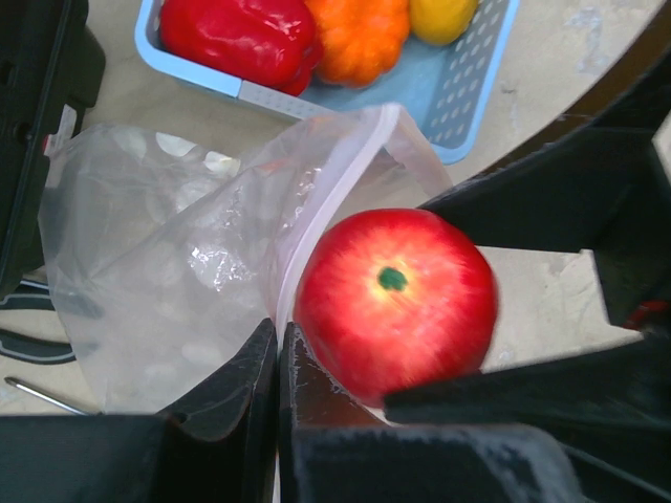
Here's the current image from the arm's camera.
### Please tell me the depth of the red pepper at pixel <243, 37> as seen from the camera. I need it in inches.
about 9.8 inches

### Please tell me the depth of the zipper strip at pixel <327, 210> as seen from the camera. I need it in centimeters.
about 13.6 centimeters

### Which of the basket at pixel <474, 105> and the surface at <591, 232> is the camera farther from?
the basket at pixel <474, 105>

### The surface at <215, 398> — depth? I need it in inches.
about 3.2 inches

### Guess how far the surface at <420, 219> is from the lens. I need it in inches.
about 6.2 inches

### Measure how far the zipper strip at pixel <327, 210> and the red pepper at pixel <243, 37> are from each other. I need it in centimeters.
about 16.2 centimeters

